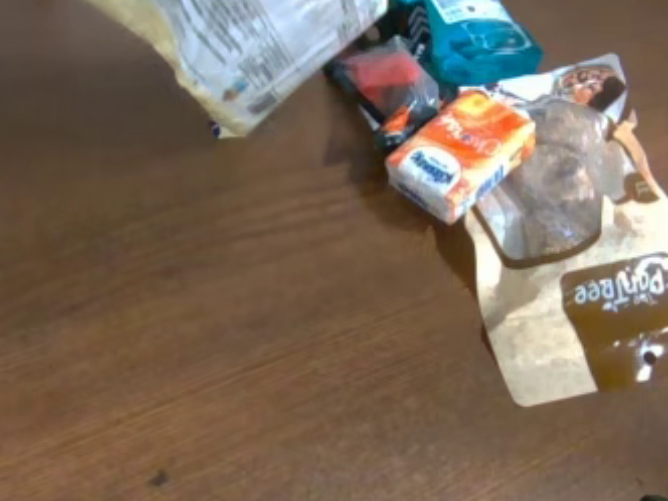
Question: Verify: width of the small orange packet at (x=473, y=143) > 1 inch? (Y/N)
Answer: Y.

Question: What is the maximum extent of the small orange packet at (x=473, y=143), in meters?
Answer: Somewhere around 0.078 meters.

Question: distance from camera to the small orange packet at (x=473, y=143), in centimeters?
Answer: Somewhere near 37.5 centimeters.

